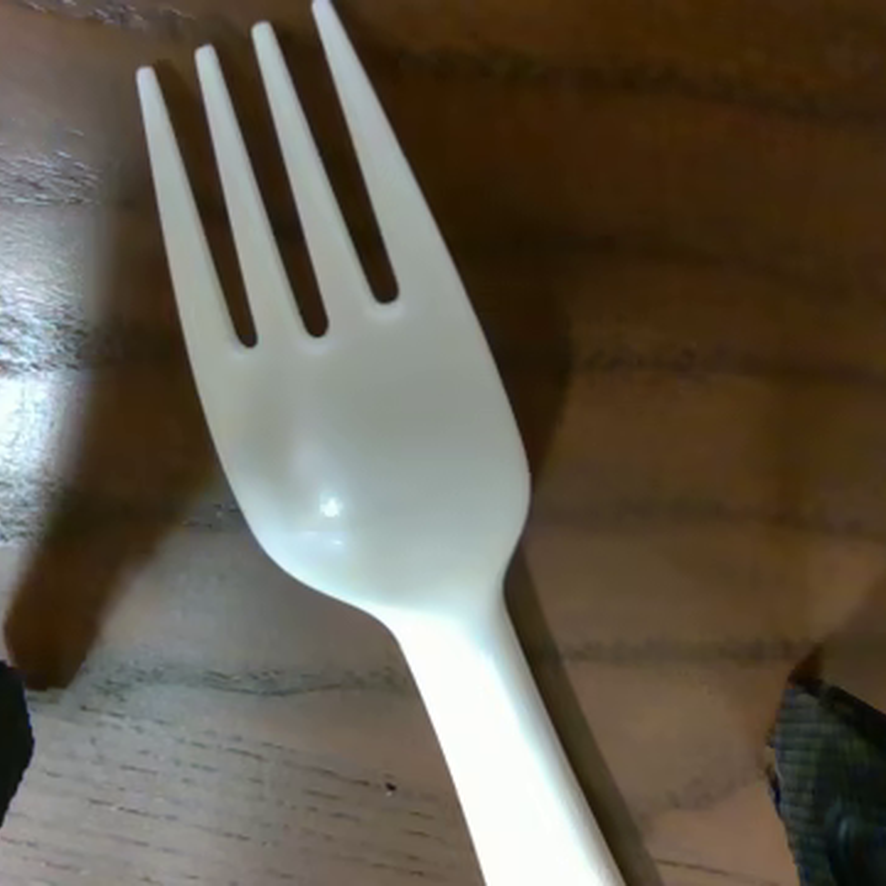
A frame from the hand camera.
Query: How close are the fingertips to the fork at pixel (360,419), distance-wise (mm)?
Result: About 45 millimeters.
